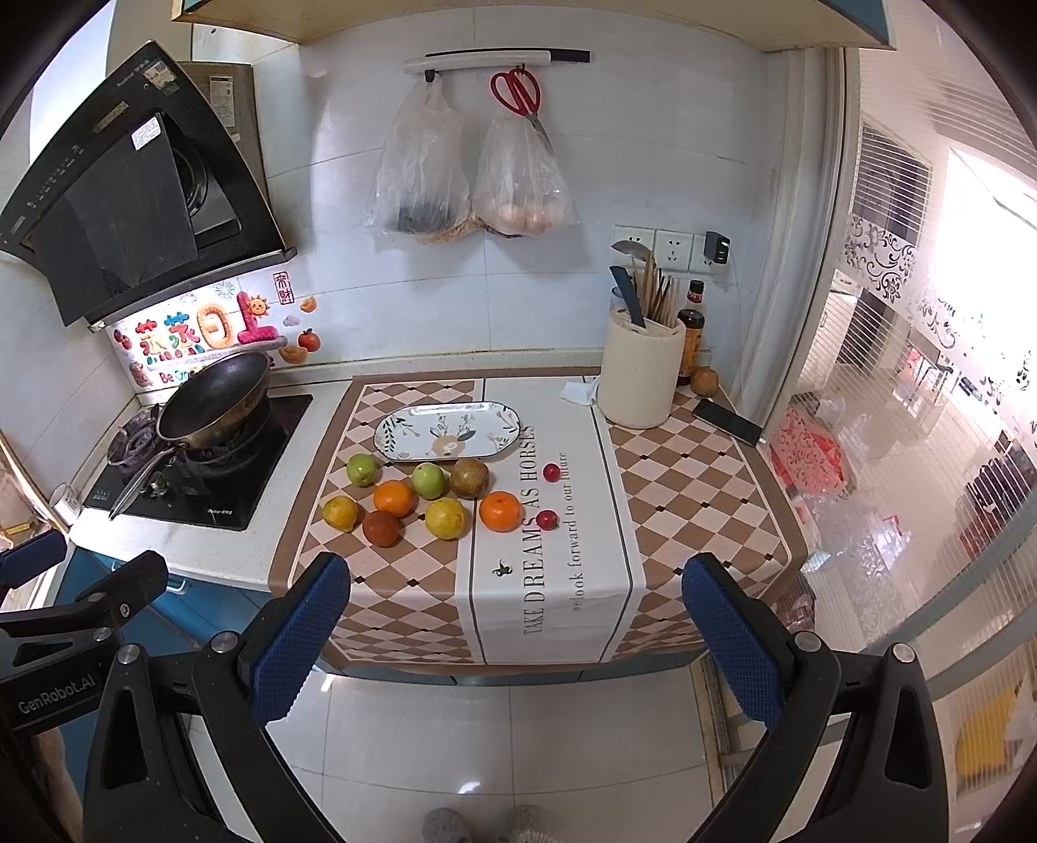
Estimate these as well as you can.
Prompt: Of the yellow fruit at (x=444, y=516) and the oval patterned plate at (x=430, y=431), which is physically wider?
Response: the oval patterned plate

Prompt: Is the brighter orange at (x=498, y=510) too wide for the jaws at an opening of 0.04 m?
Response: yes

Prompt: To reach the oval patterned plate at (x=430, y=431), does the checkered cloth at (x=693, y=493) need to go left or right, judging by the image?
Response: left

Prompt: From the camera's view, does the brighter orange at (x=498, y=510) sit to the right or to the left of the checkered cloth at (x=693, y=493)?
Response: left

